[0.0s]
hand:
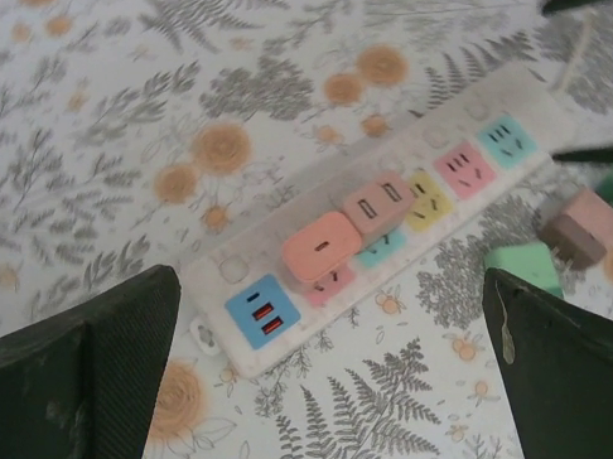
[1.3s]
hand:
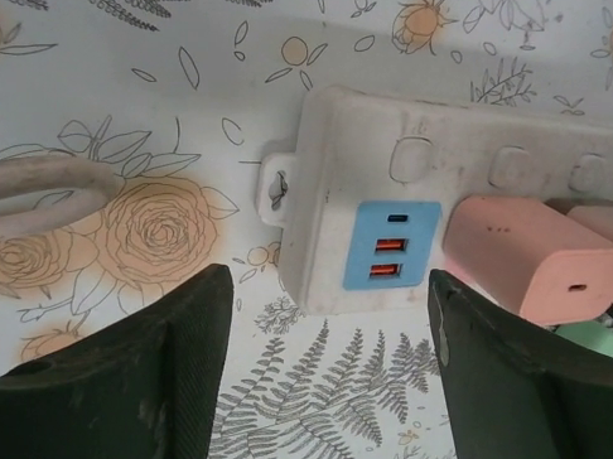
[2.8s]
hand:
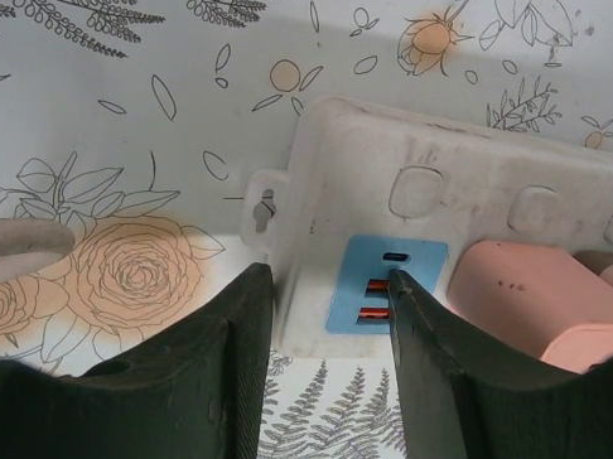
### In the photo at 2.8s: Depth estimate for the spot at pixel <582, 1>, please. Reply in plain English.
I'd estimate 16.5 centimetres.

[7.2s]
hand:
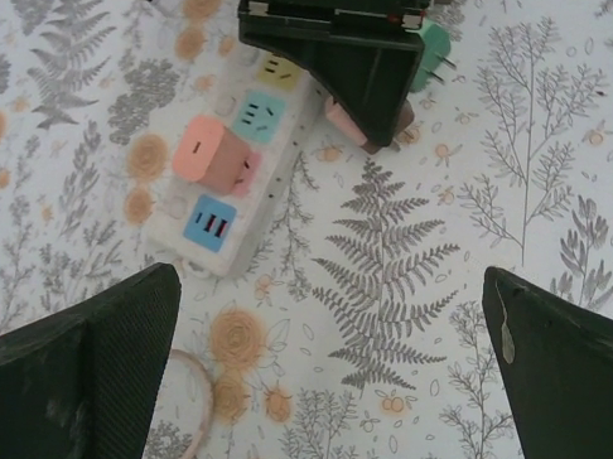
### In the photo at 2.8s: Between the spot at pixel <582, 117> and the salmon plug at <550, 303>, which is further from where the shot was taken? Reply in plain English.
The spot at pixel <582, 117> is deeper.

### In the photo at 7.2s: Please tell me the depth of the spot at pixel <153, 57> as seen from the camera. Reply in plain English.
43.9 centimetres or so.

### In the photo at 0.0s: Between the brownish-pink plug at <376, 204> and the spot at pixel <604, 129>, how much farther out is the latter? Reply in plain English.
It's 11.9 centimetres farther away.

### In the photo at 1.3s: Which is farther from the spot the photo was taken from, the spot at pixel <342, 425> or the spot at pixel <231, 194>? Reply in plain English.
The spot at pixel <342, 425> sits farther back.

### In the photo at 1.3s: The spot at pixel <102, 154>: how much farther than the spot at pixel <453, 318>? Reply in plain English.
I'd say 4.2 centimetres.

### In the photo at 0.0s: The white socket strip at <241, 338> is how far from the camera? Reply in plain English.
The depth is 29.3 centimetres.

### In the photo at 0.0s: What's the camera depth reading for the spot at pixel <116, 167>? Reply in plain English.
35.0 centimetres from the camera.

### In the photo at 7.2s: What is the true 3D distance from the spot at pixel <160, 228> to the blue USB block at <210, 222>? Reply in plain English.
Somewhere around 4.0 centimetres.

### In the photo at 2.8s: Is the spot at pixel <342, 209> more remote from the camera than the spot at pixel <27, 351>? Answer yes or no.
no

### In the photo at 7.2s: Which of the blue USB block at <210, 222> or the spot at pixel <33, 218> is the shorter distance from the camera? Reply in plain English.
The blue USB block at <210, 222> is the nearer one.

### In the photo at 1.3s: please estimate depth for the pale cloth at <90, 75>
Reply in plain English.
I'd estimate 14.6 centimetres.

